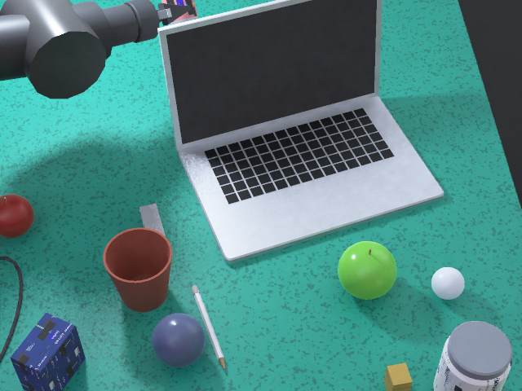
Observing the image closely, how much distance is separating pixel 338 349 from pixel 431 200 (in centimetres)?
28.2

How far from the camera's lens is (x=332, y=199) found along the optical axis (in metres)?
1.26

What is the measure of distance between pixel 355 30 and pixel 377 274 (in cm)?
39.8

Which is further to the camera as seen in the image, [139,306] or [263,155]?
[263,155]

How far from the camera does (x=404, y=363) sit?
106.2cm

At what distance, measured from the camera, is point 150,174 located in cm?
131.3

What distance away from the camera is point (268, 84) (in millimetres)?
1315

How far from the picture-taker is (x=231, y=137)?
4.420 feet

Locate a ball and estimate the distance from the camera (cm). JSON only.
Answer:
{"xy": [448, 283], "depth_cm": 113.7}

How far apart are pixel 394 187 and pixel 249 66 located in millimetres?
275

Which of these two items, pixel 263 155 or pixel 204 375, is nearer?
pixel 204 375

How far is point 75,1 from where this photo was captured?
1589 millimetres

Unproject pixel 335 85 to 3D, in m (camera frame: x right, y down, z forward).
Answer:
(0.115, -0.170, 1.363)

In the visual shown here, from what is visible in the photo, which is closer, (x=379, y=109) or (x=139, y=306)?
(x=139, y=306)

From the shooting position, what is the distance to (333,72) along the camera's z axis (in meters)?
1.35

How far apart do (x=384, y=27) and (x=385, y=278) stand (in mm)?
580

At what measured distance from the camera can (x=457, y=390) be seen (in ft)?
3.33

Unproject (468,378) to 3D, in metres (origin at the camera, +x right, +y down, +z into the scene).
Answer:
(0.233, 0.206, 0.991)
